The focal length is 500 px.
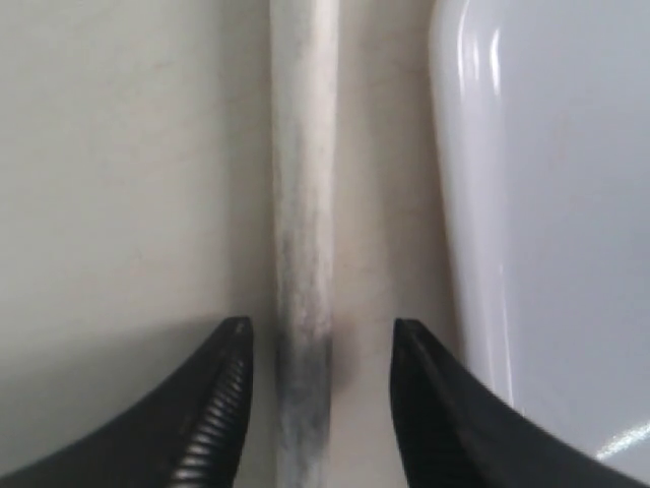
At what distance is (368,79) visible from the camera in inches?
4.57

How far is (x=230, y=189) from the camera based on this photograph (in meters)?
0.117

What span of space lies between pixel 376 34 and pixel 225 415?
0.086m

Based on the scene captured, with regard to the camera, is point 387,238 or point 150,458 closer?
point 150,458

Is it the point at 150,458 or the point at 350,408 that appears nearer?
the point at 150,458

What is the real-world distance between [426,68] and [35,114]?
0.284 ft

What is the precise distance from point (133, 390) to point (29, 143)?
6.3 cm

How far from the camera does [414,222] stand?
0.127m

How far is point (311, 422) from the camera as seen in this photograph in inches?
4.96

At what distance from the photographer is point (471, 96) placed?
4.61 inches

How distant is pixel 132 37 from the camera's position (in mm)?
106

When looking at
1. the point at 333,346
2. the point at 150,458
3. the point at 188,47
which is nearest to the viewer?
the point at 150,458

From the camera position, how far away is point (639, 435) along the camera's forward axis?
15.5 centimetres

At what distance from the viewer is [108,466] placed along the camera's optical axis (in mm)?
61

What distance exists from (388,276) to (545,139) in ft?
0.170

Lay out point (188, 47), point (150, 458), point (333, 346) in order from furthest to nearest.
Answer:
point (333, 346), point (188, 47), point (150, 458)

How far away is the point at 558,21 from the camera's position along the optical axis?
11.9 cm

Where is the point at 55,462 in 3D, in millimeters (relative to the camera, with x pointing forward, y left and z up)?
(62, 33, -29)

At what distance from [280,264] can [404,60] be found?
5.7cm

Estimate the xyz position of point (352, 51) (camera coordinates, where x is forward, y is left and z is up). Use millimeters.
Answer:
(114, -7, 39)

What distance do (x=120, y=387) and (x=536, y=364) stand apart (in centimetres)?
11.2

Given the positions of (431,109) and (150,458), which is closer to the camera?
(150,458)

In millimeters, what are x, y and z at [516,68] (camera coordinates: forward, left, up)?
(120, -46, 36)
